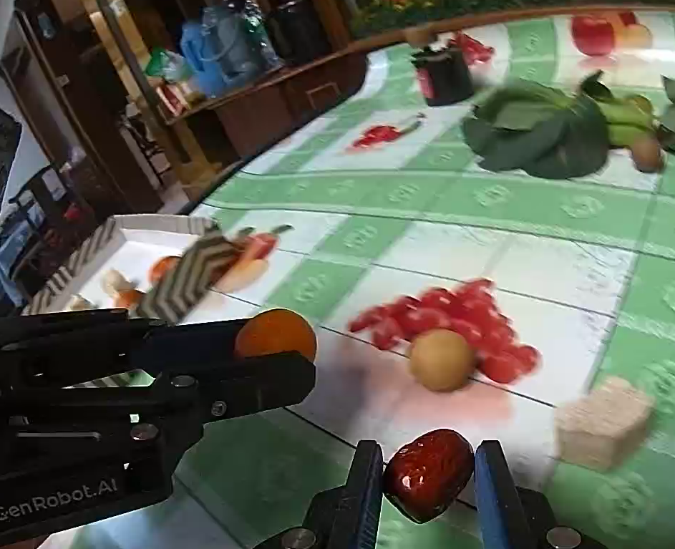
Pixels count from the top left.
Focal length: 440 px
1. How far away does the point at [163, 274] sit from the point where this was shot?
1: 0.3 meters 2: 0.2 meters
1
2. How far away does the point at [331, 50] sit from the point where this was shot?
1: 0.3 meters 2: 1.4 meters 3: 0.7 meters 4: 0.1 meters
2
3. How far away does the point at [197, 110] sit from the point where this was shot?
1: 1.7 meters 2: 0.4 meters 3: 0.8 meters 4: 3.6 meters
1
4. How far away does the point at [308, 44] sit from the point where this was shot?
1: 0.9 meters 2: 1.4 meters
2
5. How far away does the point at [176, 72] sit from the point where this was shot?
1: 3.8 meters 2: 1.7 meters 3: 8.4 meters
2
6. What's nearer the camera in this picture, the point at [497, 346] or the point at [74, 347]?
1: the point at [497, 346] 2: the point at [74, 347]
2
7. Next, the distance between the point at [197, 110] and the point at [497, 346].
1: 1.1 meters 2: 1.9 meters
2
